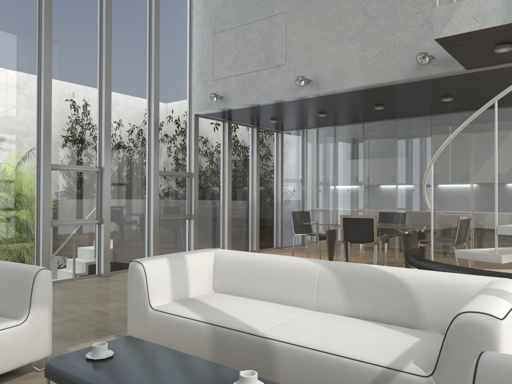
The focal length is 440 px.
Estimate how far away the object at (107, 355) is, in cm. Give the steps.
Opposite edges: (85, 356), (114, 353)
True size ≈ 14.4 cm
Size in the image = √((114 − 85)² + (356 − 353)²) = 29 px
Depth = focal length × true size ÷ size in the image = 440 × 14.4 ÷ 29 = 218.5 cm
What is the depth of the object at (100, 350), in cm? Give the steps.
Opposite edges: (91, 349), (108, 349)
True size ≈ 8.1 cm
Size in the image = 108 − 91 = 17 px
Depth = focal length × true size ÷ size in the image = 440 × 8.1 ÷ 17 = 209.6 cm
